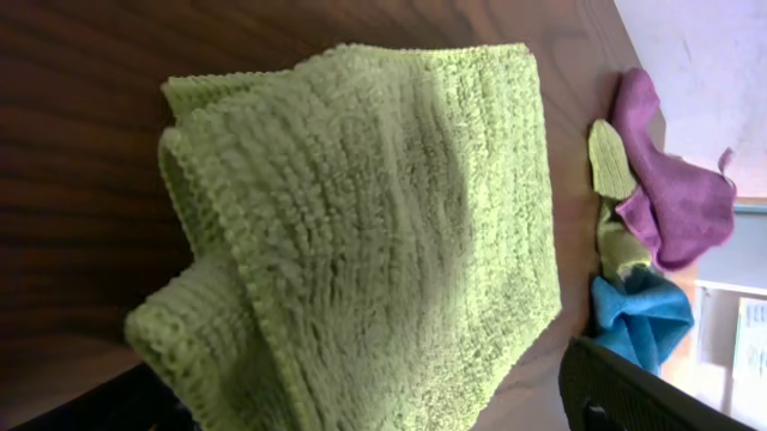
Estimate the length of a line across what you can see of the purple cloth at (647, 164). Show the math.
Actual span ≈ 14.8 cm
Edges: (612, 118), (710, 246)
Span in the image = √((710 - 612)² + (246 - 118)²) = 161 px
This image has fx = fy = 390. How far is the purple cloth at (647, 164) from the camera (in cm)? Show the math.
Distance = focal length × actual span / span in the image = 390 × 14.8 / 161 = 35.9 cm
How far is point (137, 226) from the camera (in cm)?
8.3
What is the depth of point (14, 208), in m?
0.068
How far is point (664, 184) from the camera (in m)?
0.352
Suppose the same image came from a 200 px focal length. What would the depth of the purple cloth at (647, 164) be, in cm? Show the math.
Distance = focal length × actual span / span in the image = 200 × 14.8 / 161 = 18.4 cm
